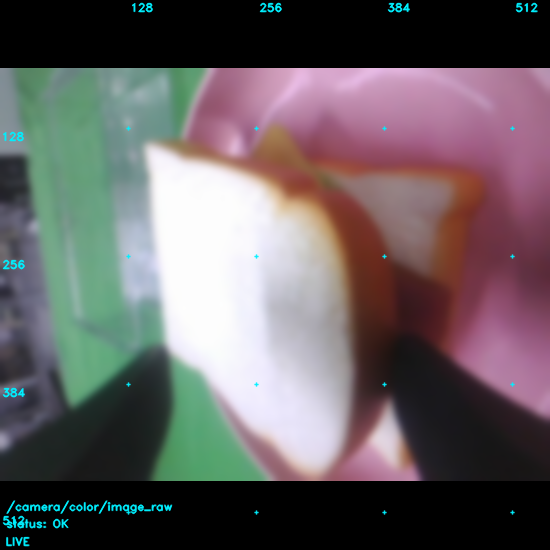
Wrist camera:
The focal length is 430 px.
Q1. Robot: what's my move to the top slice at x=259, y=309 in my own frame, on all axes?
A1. The top slice at x=259, y=309 is 0.5 cm left, 0.7 cm up and 2.4 cm forward.

